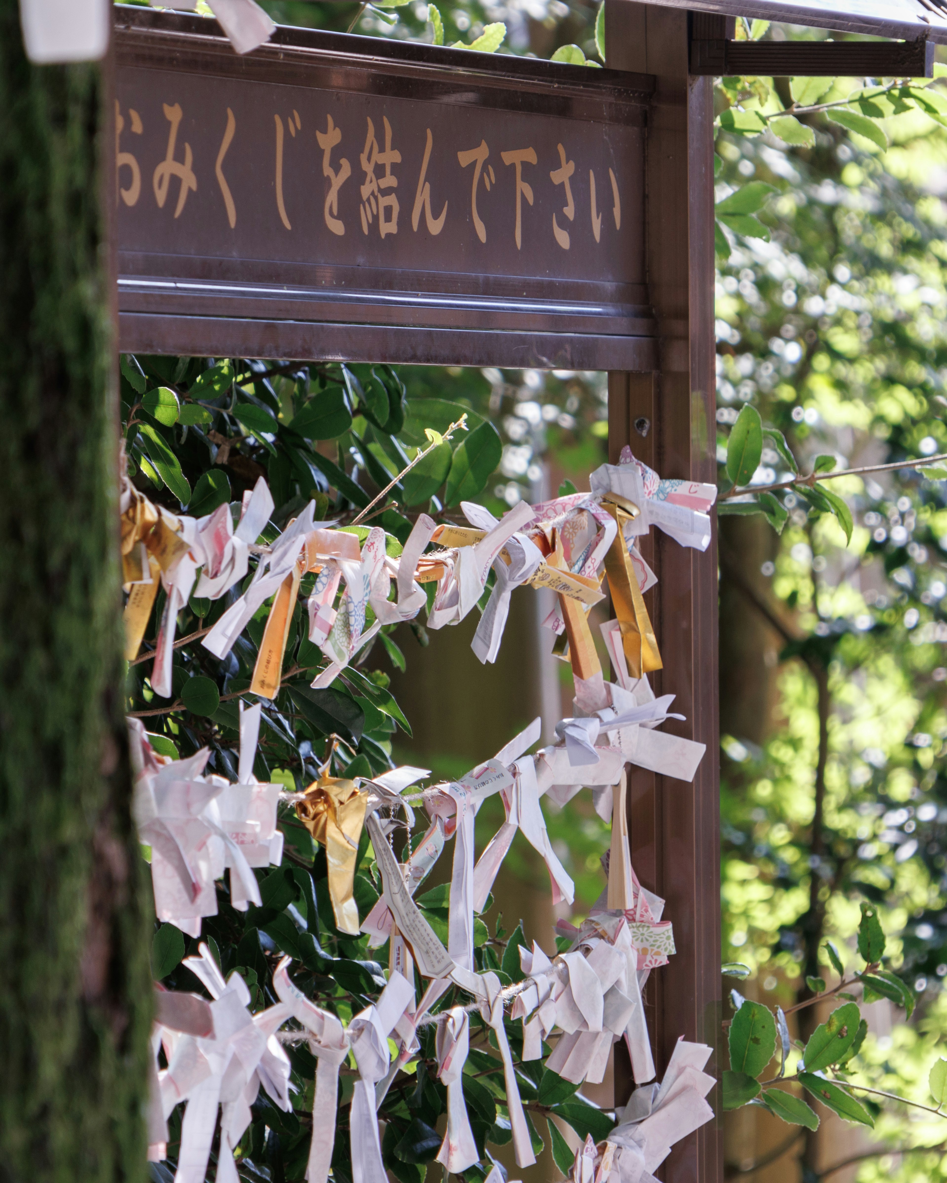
> Depth reading at the dark wooden rafter (inches)?
45.6 in
> How far should the jaws open to grab the glossy camellia leaf seen at (474, 464) (inches)?
1.2 in
> Tell me which of the wooden sign board and the glossy camellia leaf seen at (474, 464) sits nearer to the lens.
The wooden sign board
